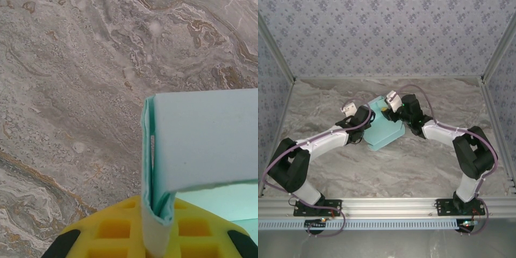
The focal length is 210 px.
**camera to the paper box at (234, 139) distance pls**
5.6cm.

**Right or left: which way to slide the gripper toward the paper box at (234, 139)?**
Right.

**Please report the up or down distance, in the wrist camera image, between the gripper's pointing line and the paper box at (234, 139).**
Up 4.5cm.

